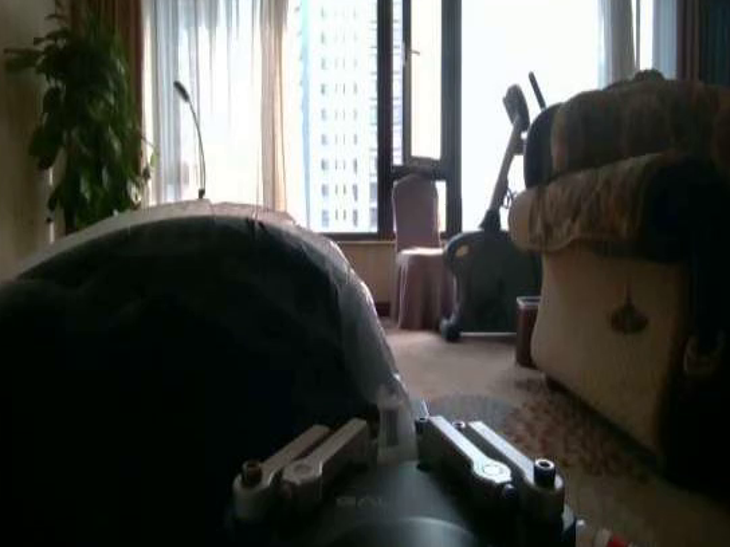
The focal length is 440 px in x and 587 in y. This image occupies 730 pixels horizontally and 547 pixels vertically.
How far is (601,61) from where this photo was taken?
3.614m

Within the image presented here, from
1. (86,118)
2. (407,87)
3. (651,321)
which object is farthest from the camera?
(407,87)

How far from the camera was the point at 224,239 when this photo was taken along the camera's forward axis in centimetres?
23.8

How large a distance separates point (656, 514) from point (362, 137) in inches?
121.91

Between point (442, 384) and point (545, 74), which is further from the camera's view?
point (545, 74)

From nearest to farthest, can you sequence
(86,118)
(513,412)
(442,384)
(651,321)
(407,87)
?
(651,321) → (513,412) → (442,384) → (86,118) → (407,87)

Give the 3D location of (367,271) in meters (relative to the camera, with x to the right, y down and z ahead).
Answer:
(0.014, -0.014, 3.548)

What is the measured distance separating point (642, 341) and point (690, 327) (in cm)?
12.1

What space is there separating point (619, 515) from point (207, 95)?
3.480 m

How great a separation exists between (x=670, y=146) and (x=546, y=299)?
0.615 m

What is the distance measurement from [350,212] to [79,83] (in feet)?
6.724

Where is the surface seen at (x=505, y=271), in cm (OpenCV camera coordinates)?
(90.7, -1.1, 283.6)

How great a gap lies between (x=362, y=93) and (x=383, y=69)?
0.761 ft

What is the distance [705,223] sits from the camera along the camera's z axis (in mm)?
1092

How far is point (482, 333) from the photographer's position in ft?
9.308

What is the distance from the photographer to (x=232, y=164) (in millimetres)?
3525

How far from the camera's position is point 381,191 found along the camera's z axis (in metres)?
3.748

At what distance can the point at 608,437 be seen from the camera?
4.599 feet

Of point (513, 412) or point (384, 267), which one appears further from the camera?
point (384, 267)

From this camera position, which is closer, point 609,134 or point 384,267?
point 609,134

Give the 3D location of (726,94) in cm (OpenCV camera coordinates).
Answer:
(140.9, -52.4, 170.4)

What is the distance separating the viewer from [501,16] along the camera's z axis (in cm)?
376.8

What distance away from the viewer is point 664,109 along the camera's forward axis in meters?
1.677
